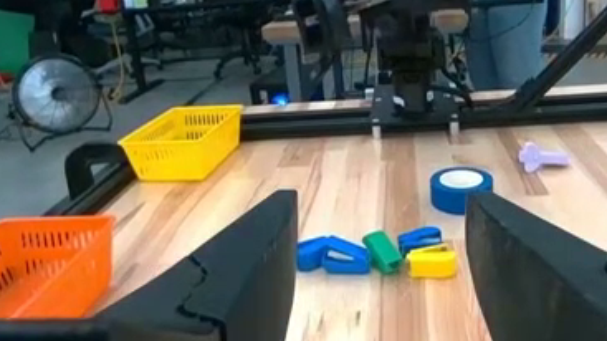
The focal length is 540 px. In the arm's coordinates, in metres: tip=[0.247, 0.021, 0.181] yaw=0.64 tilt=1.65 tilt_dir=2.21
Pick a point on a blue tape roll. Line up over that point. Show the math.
Blue tape roll: pixel (452, 187)
Spot straight below the gripper: below the picture
Gap right in the picture ≈ 0.086 m
Gap up in the picture ≈ 0.391 m
Picture right, in the arm's axes = (cos(yaw), sin(yaw)) = (cos(0.64), sin(0.64)) = (0.802, 0.597)
Picture up, in the arm's axes = (-sin(yaw), cos(yaw)) = (-0.597, 0.802)
Move = gap right × picture right + gap up × picture up = 0.086 × (0.802, 0.597) + 0.391 × (-0.597, 0.802) = (-0.164, 0.365) m
Target = tip + move = (0.247, 0.021) + (-0.164, 0.365) = (0.083, 0.386) m
Length of the move = √((-0.164)² + 0.365²) = 0.400 m
Lined up before moving (within 0.02 m)? 0.400 ≥ 0.02, so no
